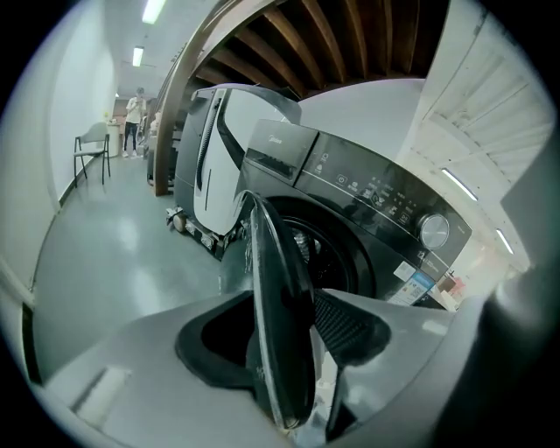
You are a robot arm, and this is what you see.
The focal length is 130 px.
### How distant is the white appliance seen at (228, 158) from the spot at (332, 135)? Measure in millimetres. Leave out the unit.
501

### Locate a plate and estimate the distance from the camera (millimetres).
not in view

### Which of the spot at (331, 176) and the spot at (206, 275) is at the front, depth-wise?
spot at (331, 176)

